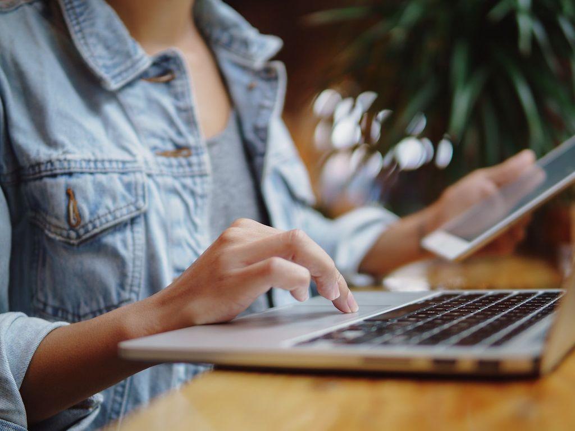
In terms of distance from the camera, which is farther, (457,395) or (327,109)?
(327,109)

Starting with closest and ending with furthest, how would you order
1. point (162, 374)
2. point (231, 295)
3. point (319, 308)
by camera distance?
point (231, 295), point (319, 308), point (162, 374)

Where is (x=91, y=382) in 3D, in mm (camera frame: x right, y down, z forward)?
(-194, 165, 522)

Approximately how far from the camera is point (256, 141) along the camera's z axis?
1042mm

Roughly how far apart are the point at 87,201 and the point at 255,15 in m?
2.19

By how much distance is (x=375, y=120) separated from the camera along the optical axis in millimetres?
1503

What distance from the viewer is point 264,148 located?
3.41ft

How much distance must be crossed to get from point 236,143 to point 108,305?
1.39ft

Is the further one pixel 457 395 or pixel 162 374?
pixel 162 374

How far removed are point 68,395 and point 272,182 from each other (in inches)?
24.2

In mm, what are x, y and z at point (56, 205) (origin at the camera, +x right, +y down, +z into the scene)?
(-306, -14, 703)

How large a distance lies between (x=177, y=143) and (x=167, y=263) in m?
0.20

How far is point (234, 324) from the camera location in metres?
0.48

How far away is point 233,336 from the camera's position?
42cm

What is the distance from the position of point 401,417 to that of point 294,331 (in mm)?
142

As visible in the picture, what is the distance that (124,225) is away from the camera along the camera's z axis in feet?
2.45

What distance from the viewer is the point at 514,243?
1003 mm

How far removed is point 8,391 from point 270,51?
2.72 ft

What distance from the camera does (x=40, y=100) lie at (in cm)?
73

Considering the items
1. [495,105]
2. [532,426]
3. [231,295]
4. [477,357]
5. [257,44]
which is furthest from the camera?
[495,105]

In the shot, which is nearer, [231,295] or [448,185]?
[231,295]

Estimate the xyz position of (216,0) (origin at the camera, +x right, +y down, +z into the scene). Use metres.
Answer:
(-0.15, -0.46, 1.12)

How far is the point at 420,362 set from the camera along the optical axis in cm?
34
